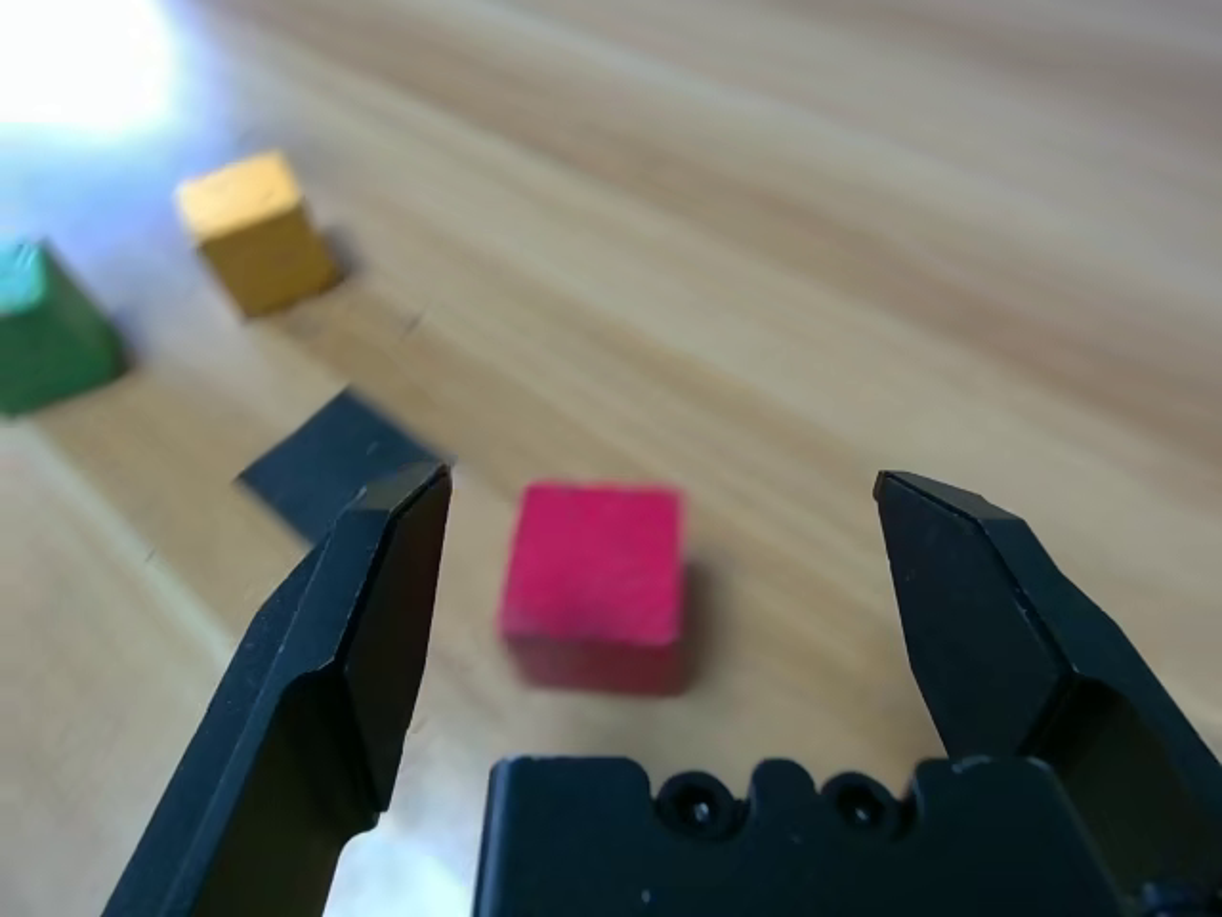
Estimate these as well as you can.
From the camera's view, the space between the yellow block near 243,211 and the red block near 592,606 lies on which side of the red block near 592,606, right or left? left
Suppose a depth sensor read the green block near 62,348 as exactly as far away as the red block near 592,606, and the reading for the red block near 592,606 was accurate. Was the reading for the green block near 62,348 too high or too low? too low
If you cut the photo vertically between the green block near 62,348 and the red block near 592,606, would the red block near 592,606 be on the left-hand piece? no
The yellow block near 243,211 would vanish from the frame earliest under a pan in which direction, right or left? right
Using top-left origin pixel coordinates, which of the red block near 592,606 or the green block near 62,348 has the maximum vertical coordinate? the red block
